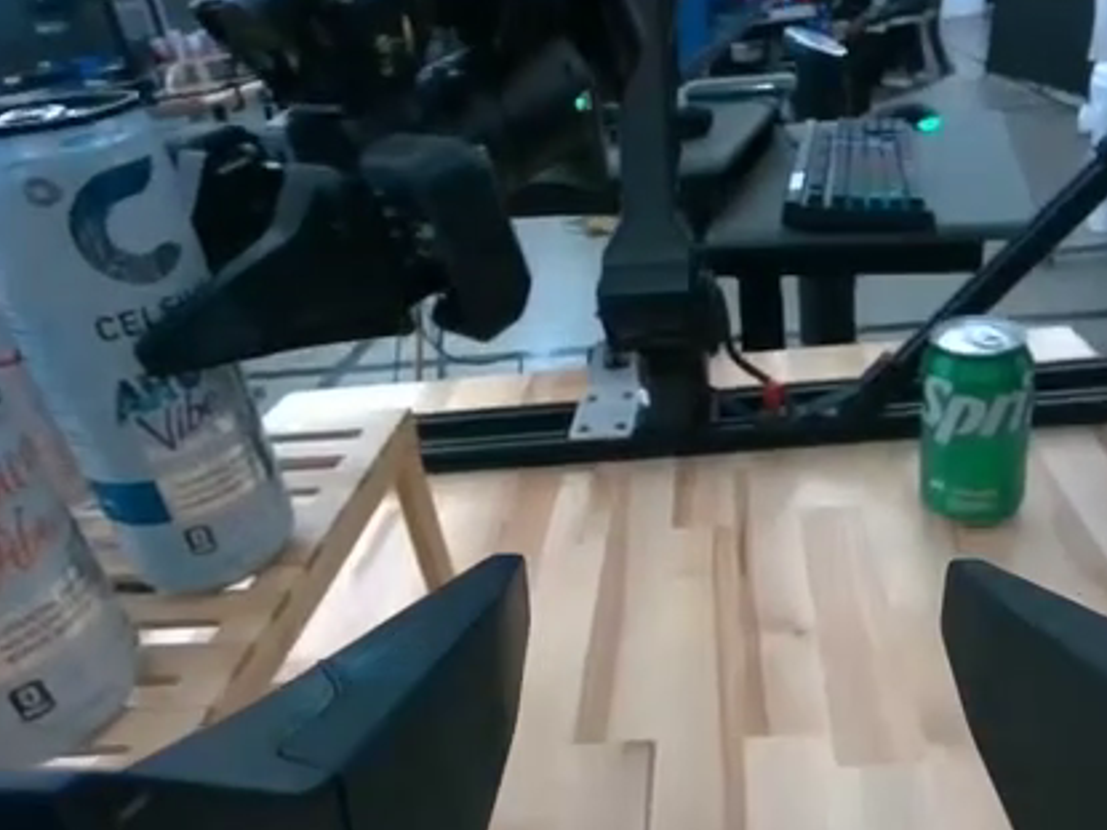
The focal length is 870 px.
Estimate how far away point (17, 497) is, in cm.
21.9
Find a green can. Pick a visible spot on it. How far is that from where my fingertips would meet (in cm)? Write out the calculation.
Where the fingertips would meet: pixel (738, 594), depth ≈ 11.0 cm
Green can: pixel (980, 369), depth ≈ 50.4 cm
Ahead = object depth - fingertip depth = 50.4 - 11.0 = 39.4 cm
Right of the fingertips ≈ 17.8 cm
Down from the fingertips ≈ -6.2 cm
Straight-line distance = sqrt(ahead^2 + right^2 + down^2) = sqrt(39.4^2 + 17.8^2 + (-6.2)^2) = 43.7 cm
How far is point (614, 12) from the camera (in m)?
0.369
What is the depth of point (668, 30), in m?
0.589
